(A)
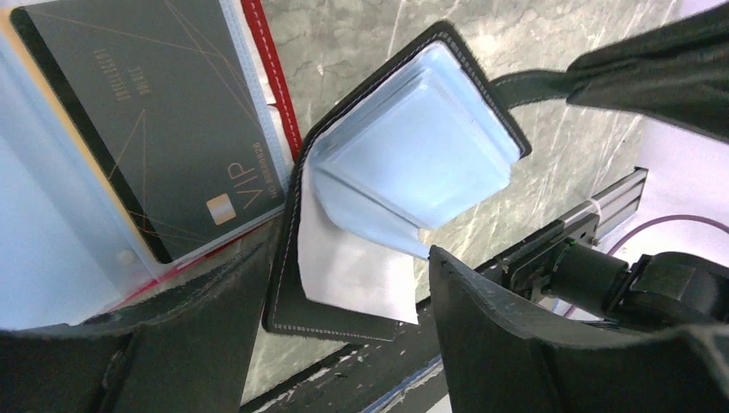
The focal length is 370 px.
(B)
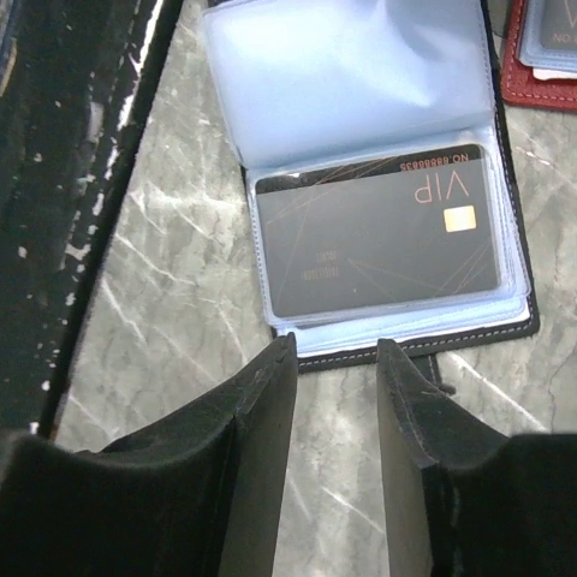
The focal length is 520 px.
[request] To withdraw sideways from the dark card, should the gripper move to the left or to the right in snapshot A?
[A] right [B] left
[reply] [A] right
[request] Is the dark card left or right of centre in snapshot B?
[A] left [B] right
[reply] [B] right
